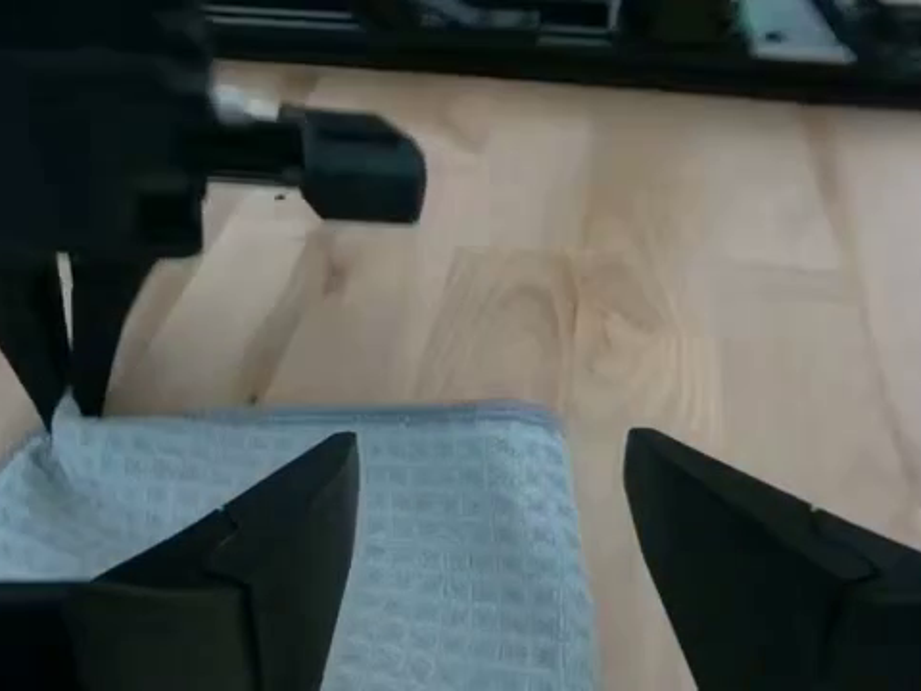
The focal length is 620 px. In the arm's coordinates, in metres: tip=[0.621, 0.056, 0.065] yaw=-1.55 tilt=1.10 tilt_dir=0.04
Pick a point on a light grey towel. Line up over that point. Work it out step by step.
Light grey towel: pixel (469, 611)
Spot straight below the gripper: (483, 589)
Gap right in the picture ~ -0.004 m
Gap up in the picture ~ -0.005 m
Picture right, in the arm's axes = (cos(yaw), sin(yaw)) = (cos(-1.55), sin(-1.55)) = (0.021, -1.000)
Picture up, in the arm's axes = (-sin(yaw), cos(yaw)) = (1.000, 0.021)
Move = gap right * picture right + gap up * picture up = -0.004 * (0.021, -1.000) + (-0.005) * (1.000, 0.021) = (-0.005, 0.004) m
New position = tip + move = (0.621, 0.056) + (-0.005, 0.004) = (0.616, 0.060) m
Length of the move = sqrt((-0.005)**2 + 0.004**2) = 0.006 m
Lined up already (within 0.02 m)? 0.006 < 0.02, so yes
